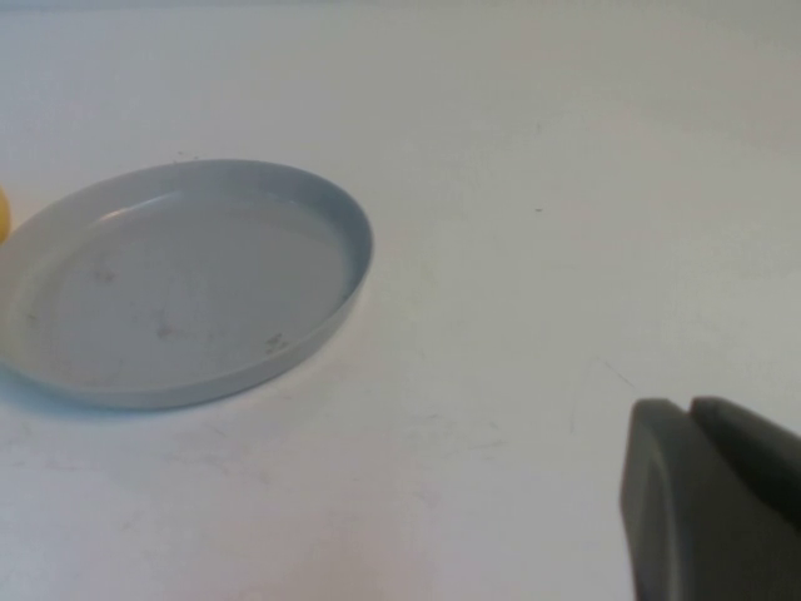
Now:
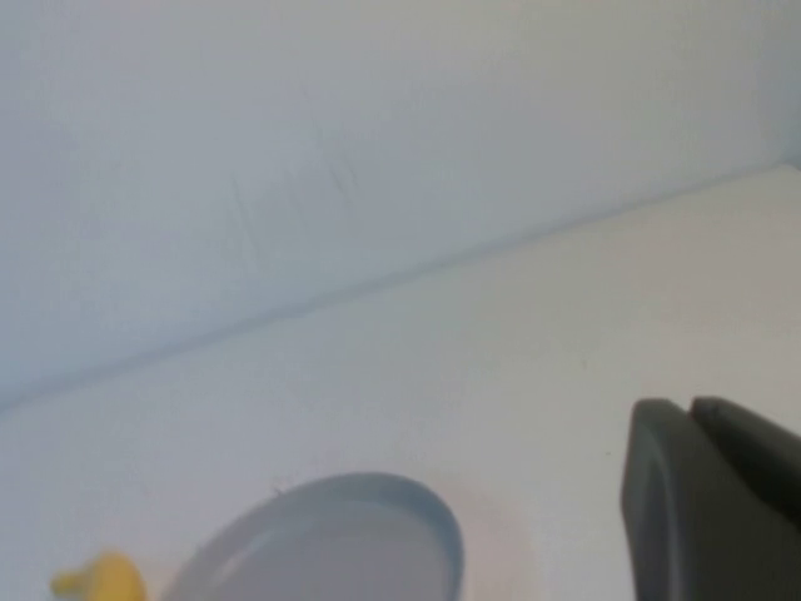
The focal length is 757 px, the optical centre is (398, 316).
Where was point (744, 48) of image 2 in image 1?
out of view
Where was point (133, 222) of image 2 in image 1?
out of view
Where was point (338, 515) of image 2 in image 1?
[239, 201]
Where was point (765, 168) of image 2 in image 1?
out of view
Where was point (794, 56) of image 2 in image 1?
out of view
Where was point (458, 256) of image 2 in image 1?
out of view
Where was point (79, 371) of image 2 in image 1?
out of view
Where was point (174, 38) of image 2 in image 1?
out of view
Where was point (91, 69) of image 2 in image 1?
out of view
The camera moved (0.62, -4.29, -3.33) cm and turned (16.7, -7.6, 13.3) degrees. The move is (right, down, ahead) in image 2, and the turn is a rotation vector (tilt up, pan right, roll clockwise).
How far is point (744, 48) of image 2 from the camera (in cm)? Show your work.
In image 1: out of view, so can't triangulate
Depth by eye ≈ 66.9 cm
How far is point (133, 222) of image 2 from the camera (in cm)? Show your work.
In image 1: out of view, so can't triangulate
Depth by eye ≈ 61.5 cm
